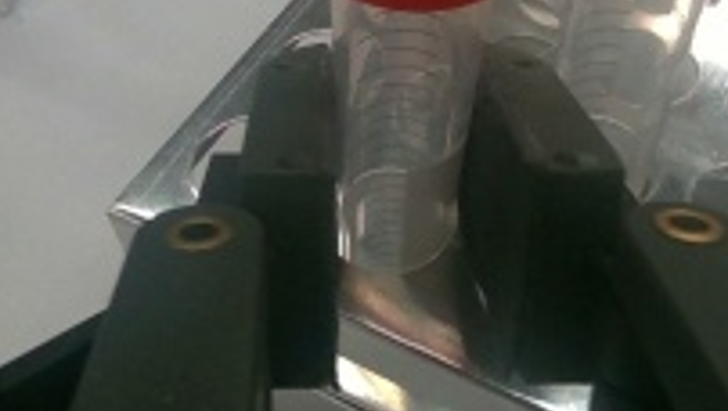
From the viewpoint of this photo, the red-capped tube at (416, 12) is 6.5 cm away.
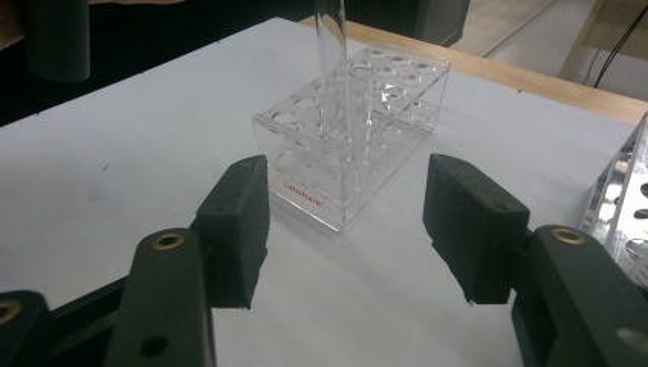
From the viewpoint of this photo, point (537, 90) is 41.7 cm away.
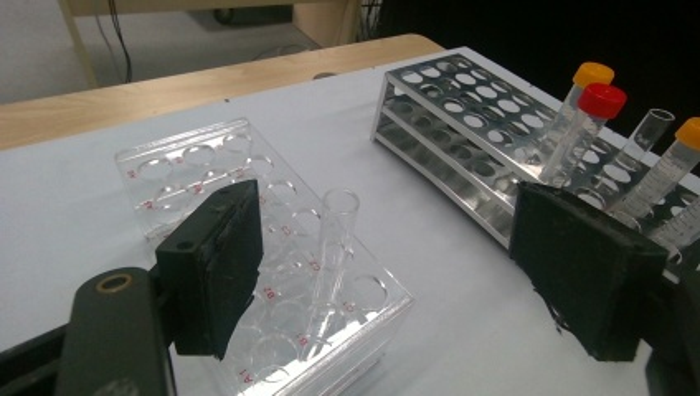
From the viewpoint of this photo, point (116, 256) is 22.8 cm away.
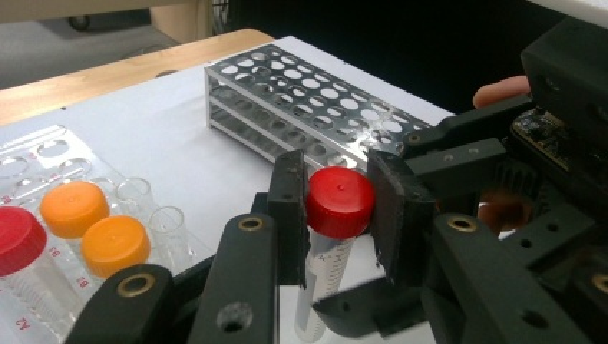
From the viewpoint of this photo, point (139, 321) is 5.1 cm away.
